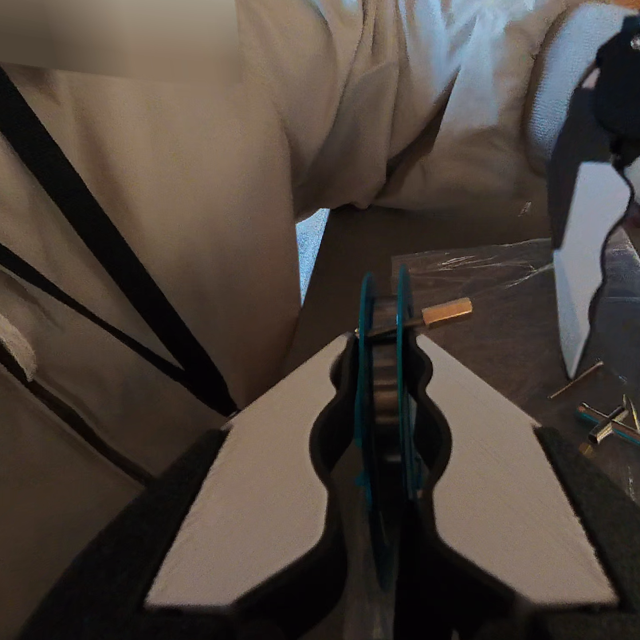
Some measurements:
What distance is the spot at pixel (395, 110) from the camera at? Tell me briefly.
=> The spot at pixel (395, 110) sits about 39.9 cm away.
Could you check if the spot at pixel (328, 585) is closer to the camera than 3.7 cm? Answer yes or no.
=> No
The spot at pixel (639, 28) to the spot at pixel (328, 585), how far? Tell me briefly.
=> About 25.5 cm apart.
Which is nearer to us in this shot, the spot at pixel (114, 379) or the spot at pixel (609, 228)? Tell me briefly.
=> The spot at pixel (609, 228) is nearer the lens.
In terms of depth, which comes first from the camera: the spot at pixel (201, 168) or the spot at pixel (584, 586)? Tell me briefly.
=> Should be the spot at pixel (584, 586).
Say how far the spot at pixel (584, 586) is from the spot at pixel (114, 379). Tell me briefly.
=> About 25.6 cm.
